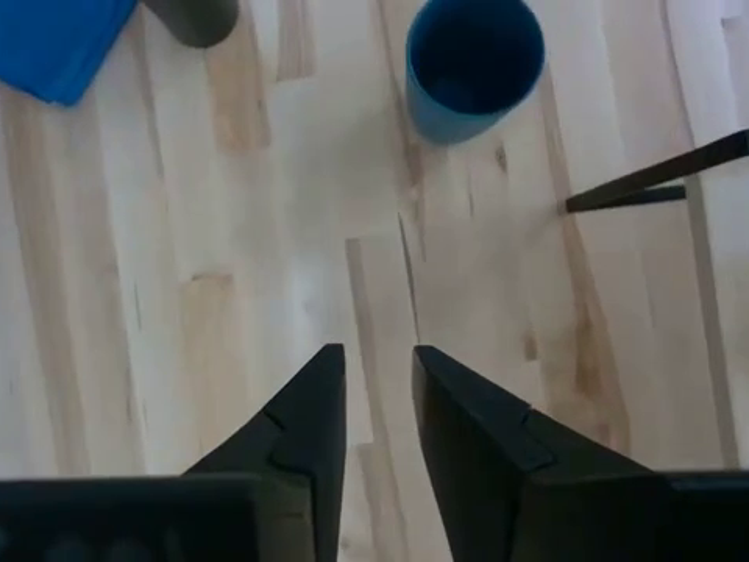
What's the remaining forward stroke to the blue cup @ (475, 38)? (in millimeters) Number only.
272
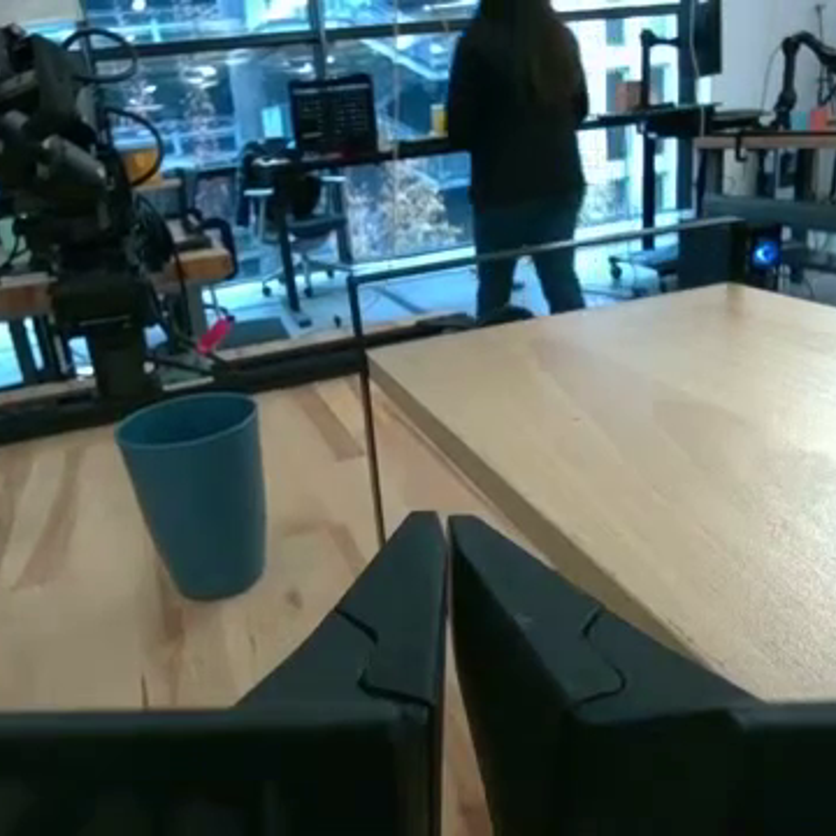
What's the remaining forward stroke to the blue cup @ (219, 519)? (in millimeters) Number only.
266
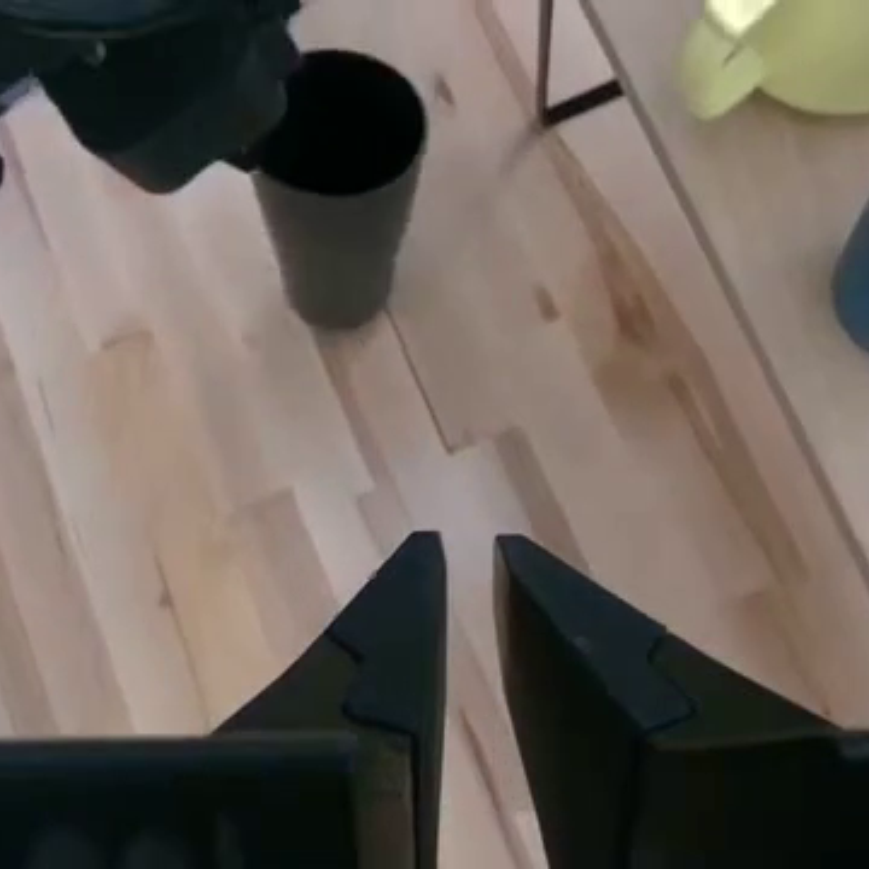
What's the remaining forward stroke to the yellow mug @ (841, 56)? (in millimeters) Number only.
167
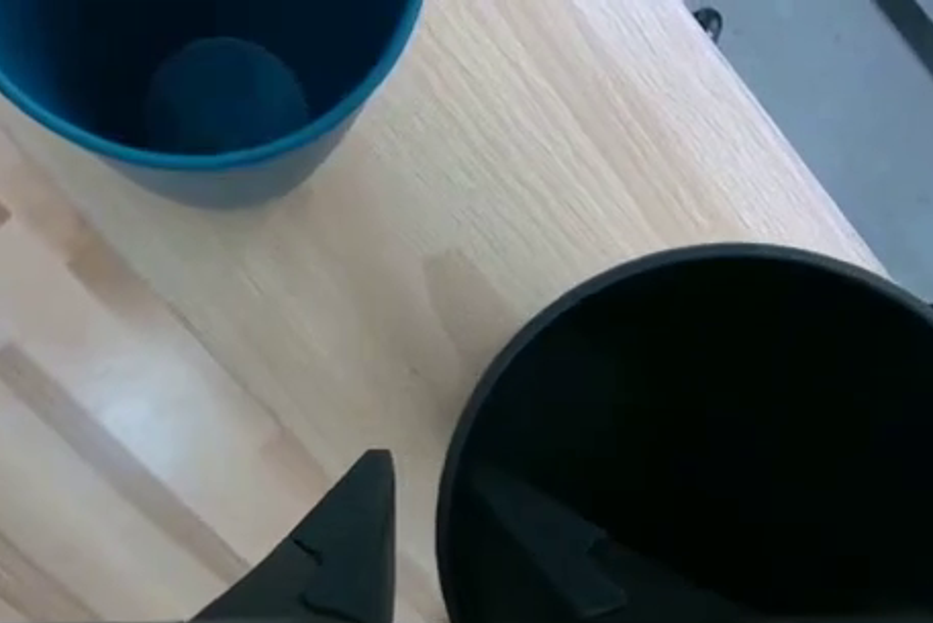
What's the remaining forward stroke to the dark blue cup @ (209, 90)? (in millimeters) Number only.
123
